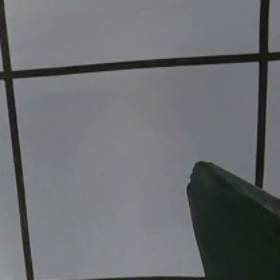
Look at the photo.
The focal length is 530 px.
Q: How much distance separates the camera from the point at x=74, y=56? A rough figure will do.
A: The distance from the camera to the point at x=74, y=56 is 7 inches.
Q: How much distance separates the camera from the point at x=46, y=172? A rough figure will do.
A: The distance from the camera to the point at x=46, y=172 is 7 inches.
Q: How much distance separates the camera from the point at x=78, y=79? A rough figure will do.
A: The distance from the camera to the point at x=78, y=79 is 7 inches.
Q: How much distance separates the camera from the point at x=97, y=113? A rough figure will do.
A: The distance from the camera to the point at x=97, y=113 is 7 inches.
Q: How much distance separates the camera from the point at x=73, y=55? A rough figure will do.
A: The distance from the camera to the point at x=73, y=55 is 7 inches.
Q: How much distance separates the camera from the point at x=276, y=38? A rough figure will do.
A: The distance from the camera to the point at x=276, y=38 is 7 inches.
